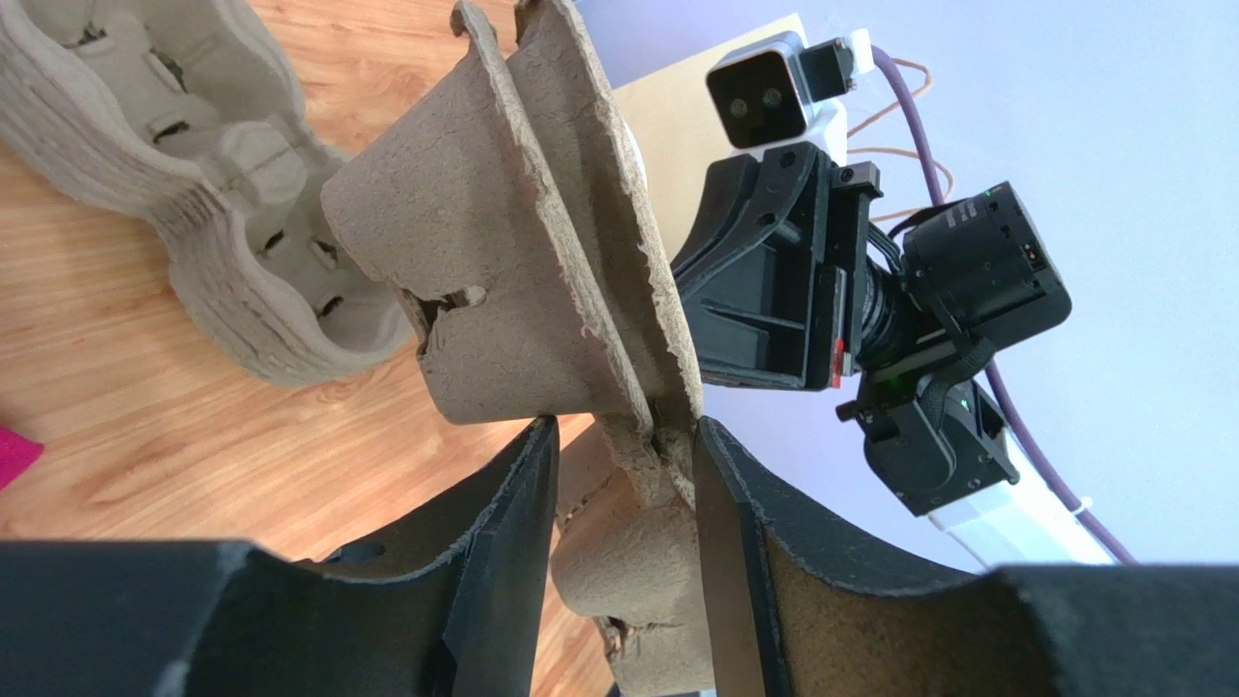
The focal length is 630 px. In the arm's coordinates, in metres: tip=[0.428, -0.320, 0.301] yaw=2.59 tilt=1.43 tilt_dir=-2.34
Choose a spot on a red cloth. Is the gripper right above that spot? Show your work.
Red cloth: at (19, 451)
Going straight down, the gripper lands at: (625, 434)
Offset right in the image ≈ -0.047 m
Offset up in the image ≈ 0.024 m, after correcting for the viewing angle (in raw pixels, the point is below the landing spot)
Image right, in the arm's axes = (cos(yaw), sin(yaw)) = (cos(2.59), sin(2.59)) = (-0.852, 0.524)
Image up, in the arm's axes = (-sin(yaw), cos(yaw)) = (-0.524, -0.852)
Move = offset right × image right + offset up × image up = -0.047 × (-0.852, 0.524) + 0.024 × (-0.524, -0.852) = (0.027, -0.045) m
Target = tip + move = (0.428, -0.320) + (0.027, -0.045) = (0.455, -0.365) m
Distance to move = √(0.027² + (-0.045)²) = 0.052 m
Lined up (within 0.02 m)? 0.052 ≥ 0.02, so no
